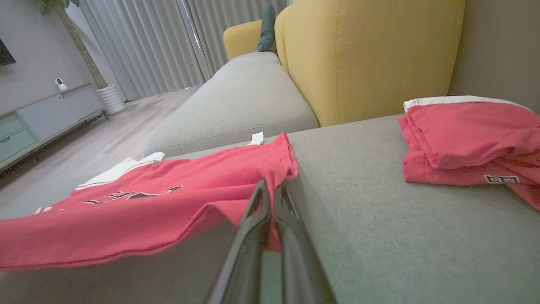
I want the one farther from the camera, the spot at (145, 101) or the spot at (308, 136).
Probably the spot at (145, 101).
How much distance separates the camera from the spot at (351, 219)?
Around 0.7 ft.
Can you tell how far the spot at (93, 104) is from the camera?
The spot at (93, 104) sits about 8.5 ft away.
